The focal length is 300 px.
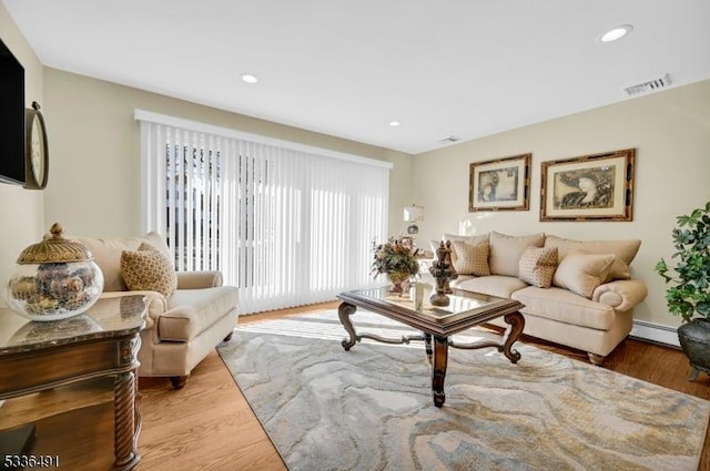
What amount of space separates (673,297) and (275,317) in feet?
12.1

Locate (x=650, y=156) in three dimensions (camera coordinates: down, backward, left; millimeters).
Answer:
(-791, -2967, -2968)

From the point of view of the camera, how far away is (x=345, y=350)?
2.57 metres

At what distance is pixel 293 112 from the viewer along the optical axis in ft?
11.5

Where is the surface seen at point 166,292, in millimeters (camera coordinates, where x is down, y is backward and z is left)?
(427, -2230, 1419)

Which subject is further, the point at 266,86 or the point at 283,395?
the point at 266,86

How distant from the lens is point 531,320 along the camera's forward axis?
2.78 m

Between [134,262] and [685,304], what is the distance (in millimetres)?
4127

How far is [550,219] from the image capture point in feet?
12.1

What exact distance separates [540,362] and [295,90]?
130 inches

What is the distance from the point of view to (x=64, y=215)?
8.87 feet

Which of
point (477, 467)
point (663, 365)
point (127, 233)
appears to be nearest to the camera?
point (477, 467)

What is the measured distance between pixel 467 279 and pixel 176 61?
11.8 feet

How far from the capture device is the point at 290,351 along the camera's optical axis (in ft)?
8.35

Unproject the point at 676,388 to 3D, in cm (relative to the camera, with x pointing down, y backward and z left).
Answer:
(107, -206, -224)

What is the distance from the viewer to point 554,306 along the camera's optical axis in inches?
103

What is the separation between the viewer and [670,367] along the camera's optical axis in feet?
7.87

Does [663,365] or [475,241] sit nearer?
[663,365]

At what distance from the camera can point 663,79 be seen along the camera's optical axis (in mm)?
2625

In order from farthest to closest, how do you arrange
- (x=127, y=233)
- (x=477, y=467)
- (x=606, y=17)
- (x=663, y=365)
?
(x=127, y=233) → (x=663, y=365) → (x=606, y=17) → (x=477, y=467)

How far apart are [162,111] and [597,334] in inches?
180

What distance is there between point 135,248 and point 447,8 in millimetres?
2887

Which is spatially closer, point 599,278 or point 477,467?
point 477,467
